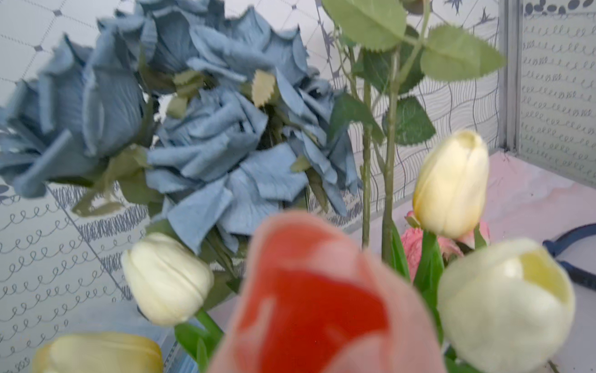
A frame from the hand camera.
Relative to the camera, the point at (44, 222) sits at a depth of 46.3 centimeters.
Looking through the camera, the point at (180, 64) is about 19.2 centimeters away.
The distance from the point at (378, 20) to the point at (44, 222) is 50.3 centimeters.
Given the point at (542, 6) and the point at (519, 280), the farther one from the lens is the point at (542, 6).
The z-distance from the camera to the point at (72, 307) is 51.9 centimeters.
